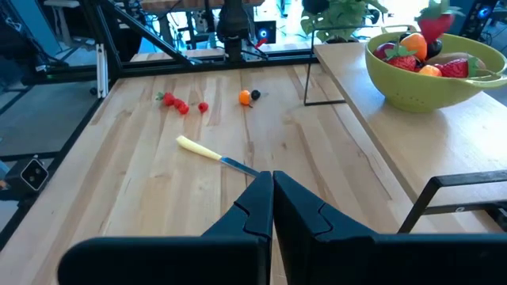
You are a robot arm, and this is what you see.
Left or right: which way must the jaws travel to line up with the orange fruit at pixel (414, 42)? Pretty sure it's right.
how far is the lime-green bowl at pixel (416, 92) off the gripper centerline, left or right? Best guess: 177 mm to the right.
wrist cam: the orange fruit at pixel (414, 42) above or below the jaws' center line, how far Jog 60 mm up.
depth of the lime-green bowl at pixel (416, 92) Close to 292 mm.
